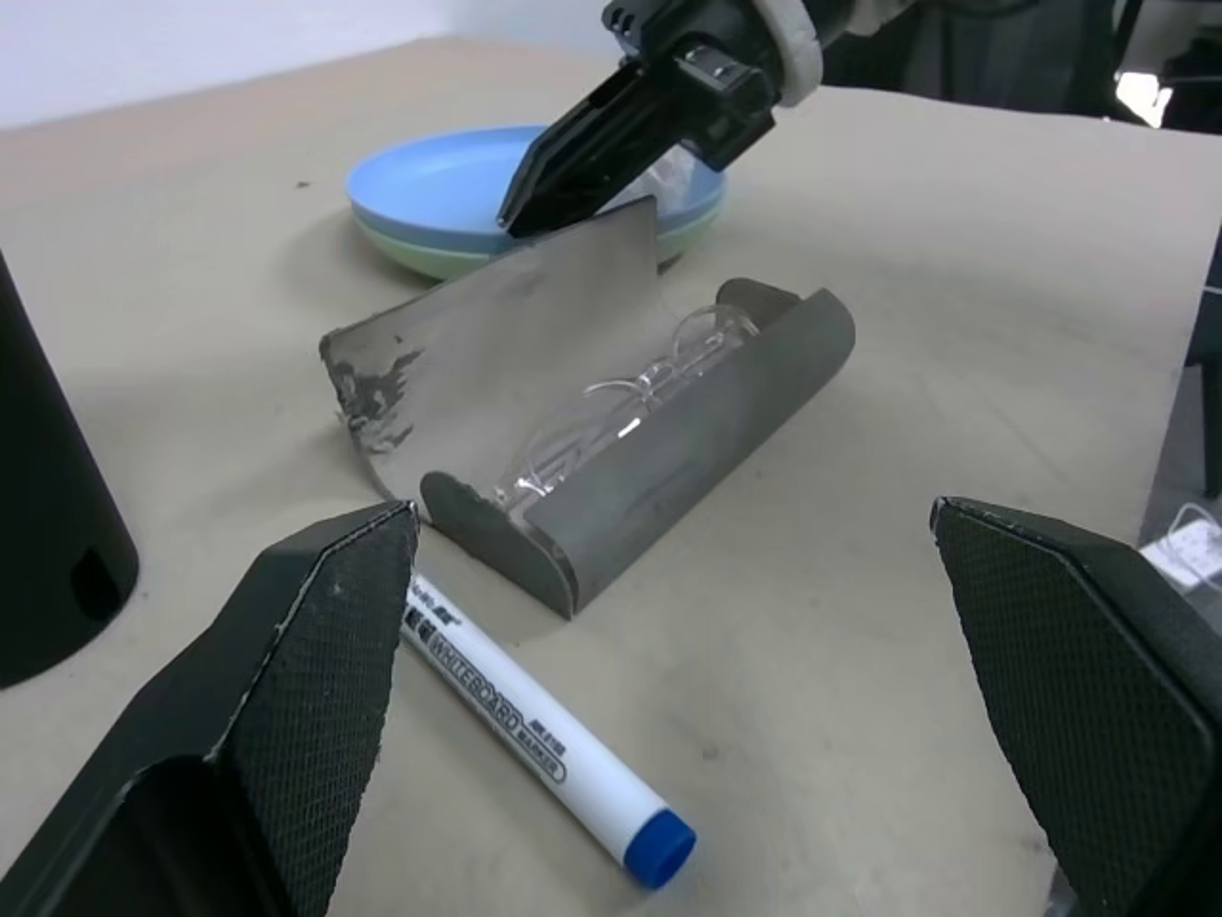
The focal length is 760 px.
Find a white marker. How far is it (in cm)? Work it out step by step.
Location: (631, 820)
Edge pixels: (516, 754), (562, 708)
Size in pixels = sqrt((562 - 516)^2 + (754 - 708)^2) = 65 px
True size ≈ 1.2 cm
Depth = focal length * true size / size in pixels = 760 * 1.2 / 65 = 14.0 cm
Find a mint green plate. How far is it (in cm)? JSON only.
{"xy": [676, 239], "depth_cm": 33.0}
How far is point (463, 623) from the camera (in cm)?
16.9
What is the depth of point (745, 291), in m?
0.273
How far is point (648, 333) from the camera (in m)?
0.286
